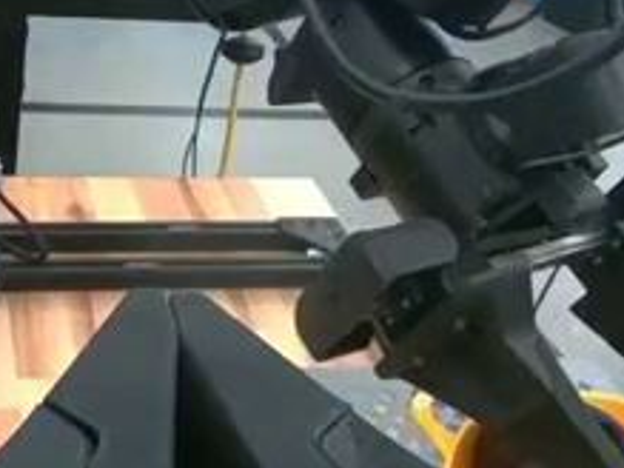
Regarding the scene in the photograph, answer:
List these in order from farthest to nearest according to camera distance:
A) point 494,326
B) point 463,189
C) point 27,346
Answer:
point 27,346 > point 463,189 > point 494,326

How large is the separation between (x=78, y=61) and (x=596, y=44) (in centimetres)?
316.2

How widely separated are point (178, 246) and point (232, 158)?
210.3 cm

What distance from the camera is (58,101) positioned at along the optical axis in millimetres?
2986

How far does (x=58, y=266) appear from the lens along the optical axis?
29.50 inches

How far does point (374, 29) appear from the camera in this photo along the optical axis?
1.249 feet

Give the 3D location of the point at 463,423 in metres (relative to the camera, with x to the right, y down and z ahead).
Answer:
(0.054, 0.072, 0.382)

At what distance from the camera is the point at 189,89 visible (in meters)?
3.279

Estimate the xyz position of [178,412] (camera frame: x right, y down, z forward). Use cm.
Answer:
(-1.2, 1.6, 8.3)

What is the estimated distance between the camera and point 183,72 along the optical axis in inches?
133.55

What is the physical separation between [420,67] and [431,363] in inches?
4.58

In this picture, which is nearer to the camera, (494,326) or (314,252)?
(494,326)

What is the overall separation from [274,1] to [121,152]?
2.476 m

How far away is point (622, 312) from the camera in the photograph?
1.271ft

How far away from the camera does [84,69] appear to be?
3247 mm

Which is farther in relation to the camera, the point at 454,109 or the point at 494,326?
the point at 454,109

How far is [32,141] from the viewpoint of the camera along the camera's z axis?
272.9 cm

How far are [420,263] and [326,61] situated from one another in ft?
0.355

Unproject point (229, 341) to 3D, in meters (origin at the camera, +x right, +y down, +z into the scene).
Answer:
(-0.008, 0.010, 0.091)

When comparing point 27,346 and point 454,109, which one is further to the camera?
point 27,346

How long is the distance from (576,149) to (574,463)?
10.1 cm

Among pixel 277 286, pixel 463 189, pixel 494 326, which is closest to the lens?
pixel 494 326

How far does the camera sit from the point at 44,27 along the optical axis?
11.533 ft
